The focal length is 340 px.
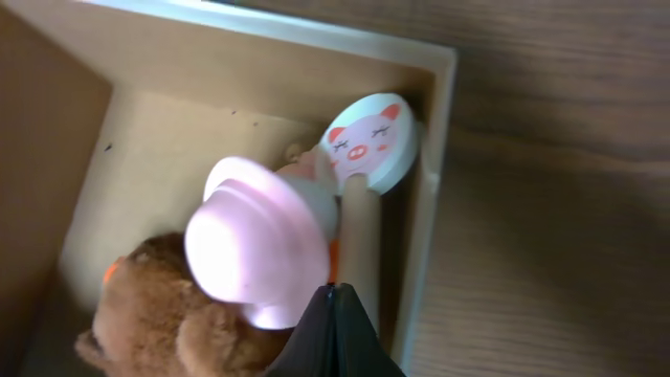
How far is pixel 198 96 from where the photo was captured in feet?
0.659

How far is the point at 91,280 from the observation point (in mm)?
195

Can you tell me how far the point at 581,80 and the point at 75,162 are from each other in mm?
315

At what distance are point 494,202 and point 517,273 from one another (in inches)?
1.72

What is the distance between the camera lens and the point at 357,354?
0.061m

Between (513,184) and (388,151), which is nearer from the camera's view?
(388,151)

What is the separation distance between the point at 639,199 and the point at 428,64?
18.7 cm

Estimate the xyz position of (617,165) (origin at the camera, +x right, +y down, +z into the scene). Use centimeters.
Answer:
(17.8, -1.3, 21.0)

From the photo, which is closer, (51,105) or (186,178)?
(51,105)

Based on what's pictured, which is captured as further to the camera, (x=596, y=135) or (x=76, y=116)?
(x=596, y=135)

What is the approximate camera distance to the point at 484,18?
225mm

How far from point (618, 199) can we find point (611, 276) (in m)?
0.047

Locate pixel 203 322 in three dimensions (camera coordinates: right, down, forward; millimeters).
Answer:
(-44, 46, 116)

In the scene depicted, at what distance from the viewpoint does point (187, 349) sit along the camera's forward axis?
114 millimetres

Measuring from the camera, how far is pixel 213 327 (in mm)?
116

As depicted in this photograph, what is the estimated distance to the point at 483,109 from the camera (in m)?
0.215

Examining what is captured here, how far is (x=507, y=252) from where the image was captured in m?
0.201

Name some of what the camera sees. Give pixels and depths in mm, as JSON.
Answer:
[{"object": "pink toy", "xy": [258, 241], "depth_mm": 114}, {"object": "plush", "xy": [157, 314], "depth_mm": 130}, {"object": "container wall", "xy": [262, 42], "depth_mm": 123}]
